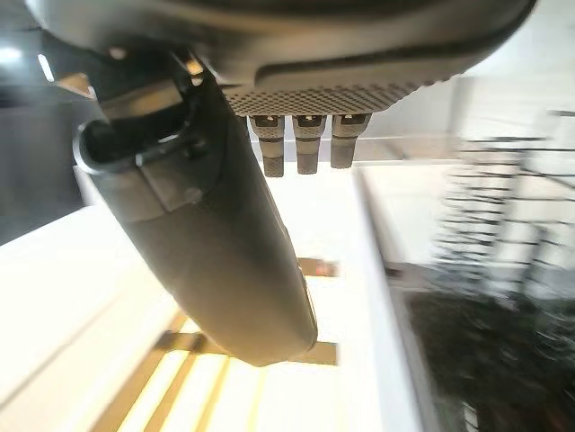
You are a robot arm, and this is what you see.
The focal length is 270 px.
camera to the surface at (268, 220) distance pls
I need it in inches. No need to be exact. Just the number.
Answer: 3
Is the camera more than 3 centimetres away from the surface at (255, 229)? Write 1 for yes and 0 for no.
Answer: 1
